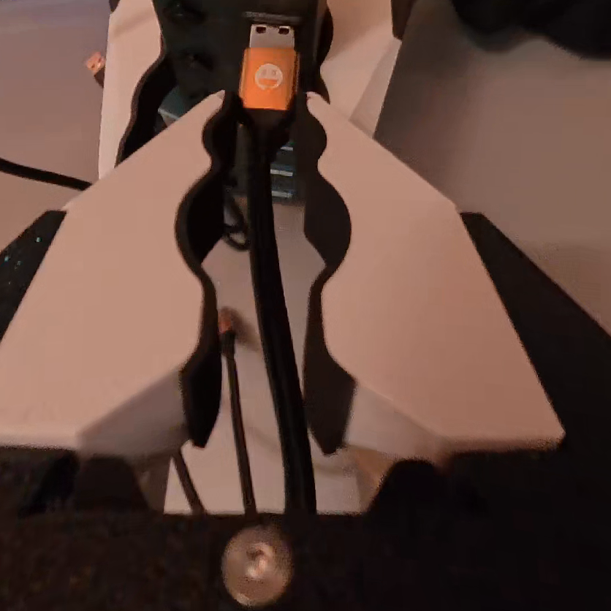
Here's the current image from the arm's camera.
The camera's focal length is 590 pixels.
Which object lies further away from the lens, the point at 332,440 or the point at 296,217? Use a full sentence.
In terms of distance to the camera, between the point at 332,440 and the point at 296,217 the larger belongs to the point at 296,217.
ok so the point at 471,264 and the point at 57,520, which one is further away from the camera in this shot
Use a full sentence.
Ranking the point at 471,264 and the point at 57,520 by depth, the farther comes out as the point at 471,264.
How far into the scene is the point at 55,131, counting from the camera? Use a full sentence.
Relative to the camera, the point at 55,131 sits at a depth of 34.0 cm.
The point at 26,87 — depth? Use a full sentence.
The distance between the camera and the point at 26,87 comes out to 34.6 cm.
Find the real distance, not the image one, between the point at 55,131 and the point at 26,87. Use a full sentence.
Going straight from the point at 55,131 to the point at 26,87 covers 4.2 cm.
